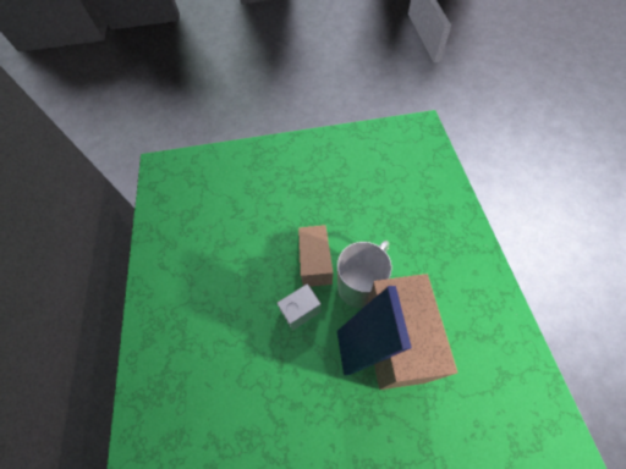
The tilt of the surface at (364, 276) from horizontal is 1 degree.
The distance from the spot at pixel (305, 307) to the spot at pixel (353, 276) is 13 cm.
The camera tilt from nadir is 28 degrees.
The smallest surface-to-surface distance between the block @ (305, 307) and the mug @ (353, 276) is 4 cm.
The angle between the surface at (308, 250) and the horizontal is 25 degrees.
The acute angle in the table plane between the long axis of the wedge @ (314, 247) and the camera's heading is 0 degrees.
